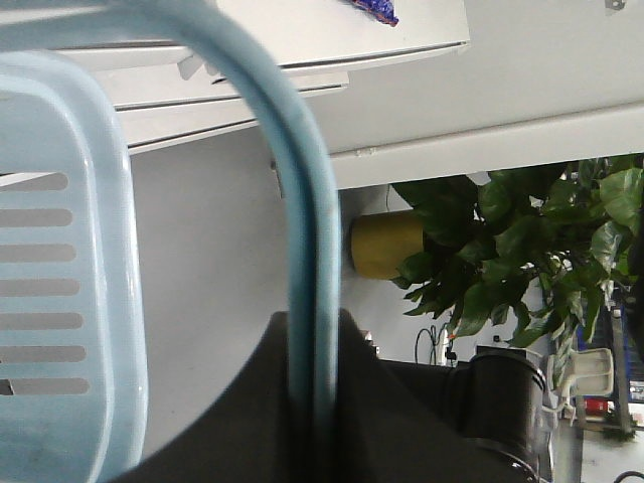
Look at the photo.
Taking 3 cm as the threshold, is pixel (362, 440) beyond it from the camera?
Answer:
yes
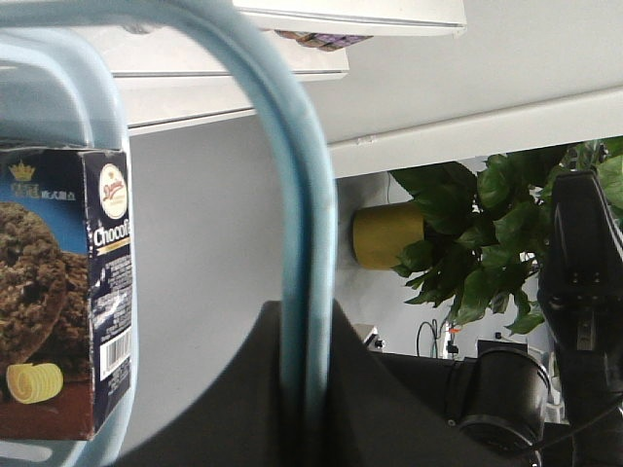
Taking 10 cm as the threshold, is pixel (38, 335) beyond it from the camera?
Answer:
yes
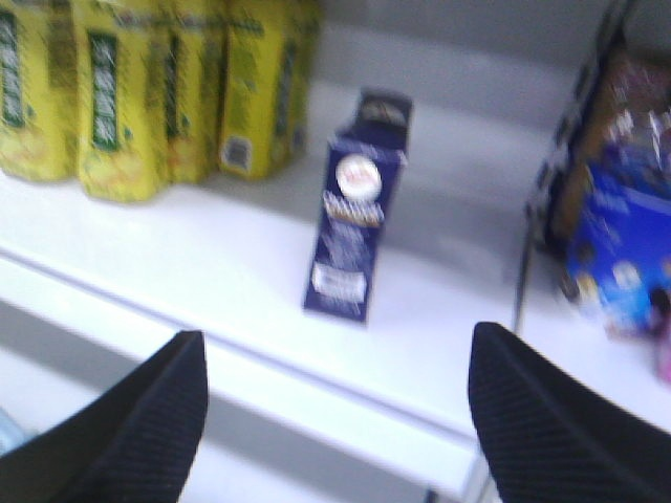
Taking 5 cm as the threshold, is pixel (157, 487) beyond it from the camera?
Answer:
yes
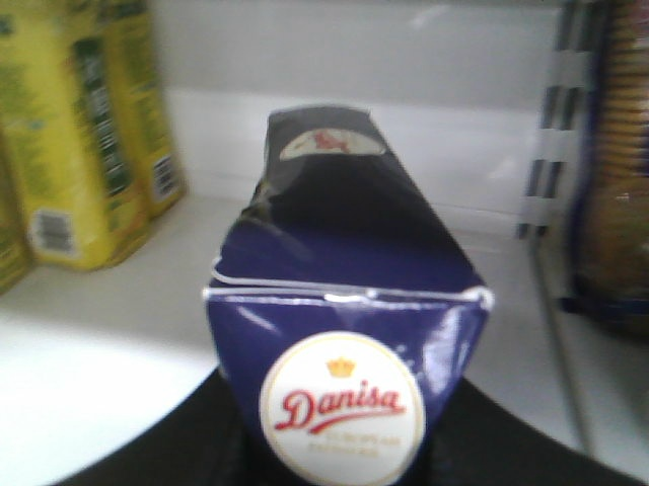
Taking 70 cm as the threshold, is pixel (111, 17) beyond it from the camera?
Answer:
no
